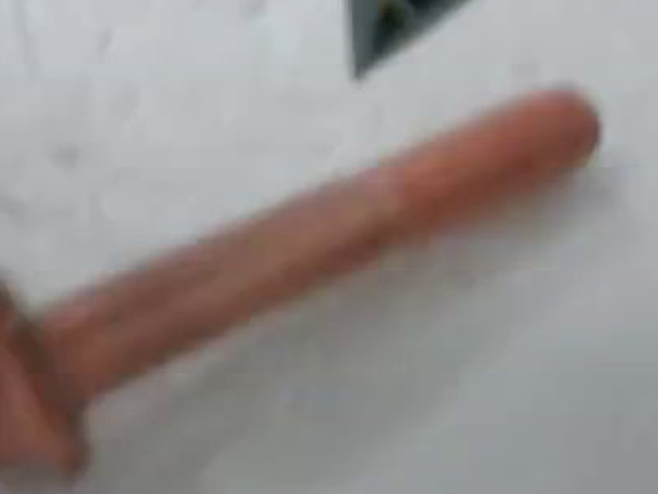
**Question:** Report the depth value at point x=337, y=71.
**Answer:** 14.8cm

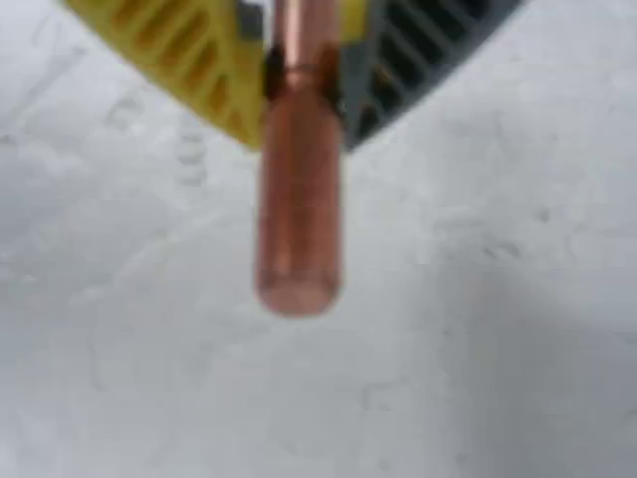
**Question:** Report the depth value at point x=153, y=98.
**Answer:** 14.0cm

